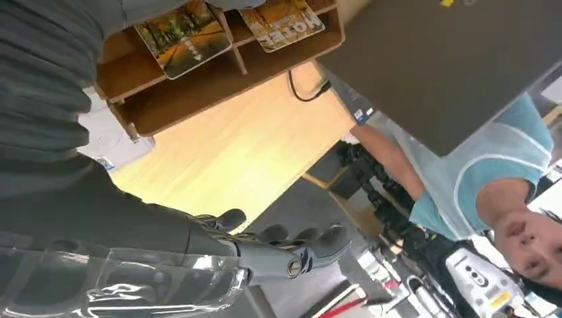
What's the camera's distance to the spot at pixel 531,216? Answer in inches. Depth: 26.9 in.
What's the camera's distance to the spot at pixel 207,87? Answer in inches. Depth: 9.6 in.
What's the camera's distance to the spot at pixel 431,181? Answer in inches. Depth: 33.2 in.
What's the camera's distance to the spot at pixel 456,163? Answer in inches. Depth: 30.9 in.
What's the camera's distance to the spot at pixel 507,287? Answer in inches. Depth: 63.8 in.
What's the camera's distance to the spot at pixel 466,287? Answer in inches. Depth: 66.3 in.
